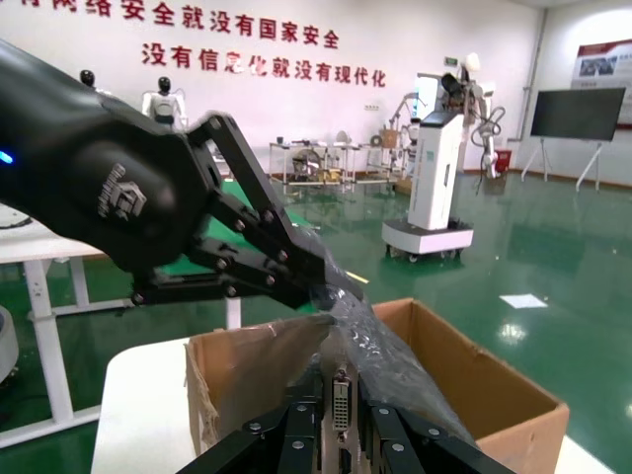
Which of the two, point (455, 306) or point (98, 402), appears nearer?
point (98, 402)

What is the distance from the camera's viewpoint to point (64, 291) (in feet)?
8.267

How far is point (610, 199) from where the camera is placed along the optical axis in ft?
18.581

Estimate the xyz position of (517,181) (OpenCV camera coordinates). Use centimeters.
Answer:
(363.4, -106.2, 699.5)

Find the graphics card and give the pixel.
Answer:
(344, 400)

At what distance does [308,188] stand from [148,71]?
2.652m

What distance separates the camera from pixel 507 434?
0.318 meters

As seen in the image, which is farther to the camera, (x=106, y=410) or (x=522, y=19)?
(x=522, y=19)

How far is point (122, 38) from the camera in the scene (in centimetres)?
469.8

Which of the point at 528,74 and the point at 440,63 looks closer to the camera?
the point at 440,63

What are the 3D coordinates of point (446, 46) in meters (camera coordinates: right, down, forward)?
(2.025, -3.033, 6.041)

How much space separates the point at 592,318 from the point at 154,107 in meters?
5.134

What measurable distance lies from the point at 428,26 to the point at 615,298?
491.7cm

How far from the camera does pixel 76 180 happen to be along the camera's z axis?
0.591 ft

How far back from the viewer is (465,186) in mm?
6333

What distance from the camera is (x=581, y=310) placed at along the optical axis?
2430 mm

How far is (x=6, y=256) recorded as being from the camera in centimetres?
110.3

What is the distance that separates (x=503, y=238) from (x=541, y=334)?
6.015ft
